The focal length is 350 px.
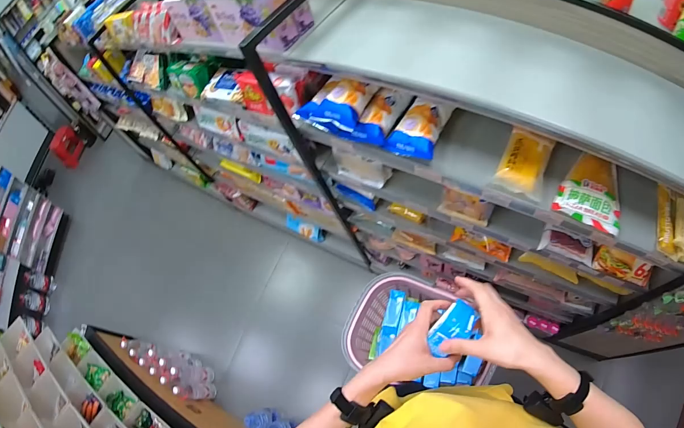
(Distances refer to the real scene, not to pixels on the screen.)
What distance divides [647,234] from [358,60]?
659 millimetres

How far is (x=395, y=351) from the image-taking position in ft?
1.567

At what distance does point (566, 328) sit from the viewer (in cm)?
118.3

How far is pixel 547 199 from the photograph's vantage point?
573 mm

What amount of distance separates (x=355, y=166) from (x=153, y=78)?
2.581 ft

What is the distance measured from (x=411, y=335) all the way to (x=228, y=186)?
1.473m

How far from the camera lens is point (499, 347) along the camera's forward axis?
0.403m

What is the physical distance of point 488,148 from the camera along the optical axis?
651mm

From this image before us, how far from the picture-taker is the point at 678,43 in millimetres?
386

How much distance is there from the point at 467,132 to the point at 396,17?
0.945ft

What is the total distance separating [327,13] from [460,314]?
0.678 metres

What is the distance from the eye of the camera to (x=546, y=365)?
0.372m

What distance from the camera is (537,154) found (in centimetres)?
57.5

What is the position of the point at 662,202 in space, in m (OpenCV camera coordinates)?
(0.635, -0.022, 0.487)

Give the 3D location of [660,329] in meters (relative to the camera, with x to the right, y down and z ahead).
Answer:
(0.809, 0.319, 0.596)

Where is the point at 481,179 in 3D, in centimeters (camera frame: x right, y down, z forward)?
(26.2, -6.7, 62.6)

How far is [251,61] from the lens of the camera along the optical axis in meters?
0.580

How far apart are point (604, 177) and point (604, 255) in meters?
0.195
